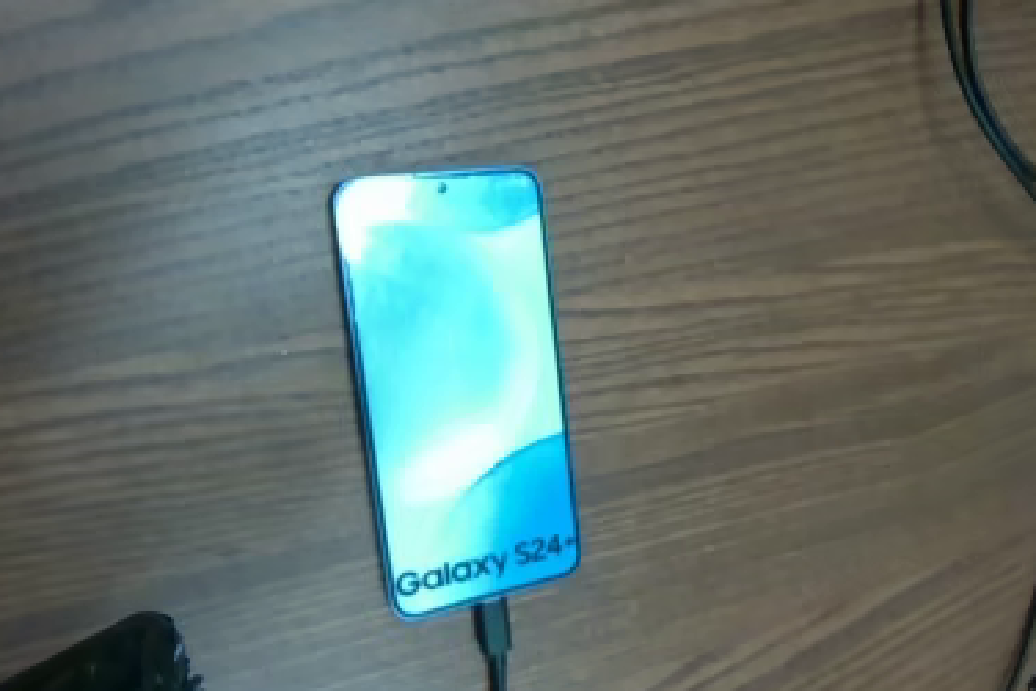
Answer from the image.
**Question:** What's the overall length of the phone at 444,254, in mm? Reply in plain English.
**Answer:** Taking its longest dimension, the phone at 444,254 measures about 156 mm.

**Question:** Edge to edge, how wide is the phone at 444,254, in mm? Reply in plain English.
**Answer:** The real width of the phone at 444,254 is roughly 74 mm.

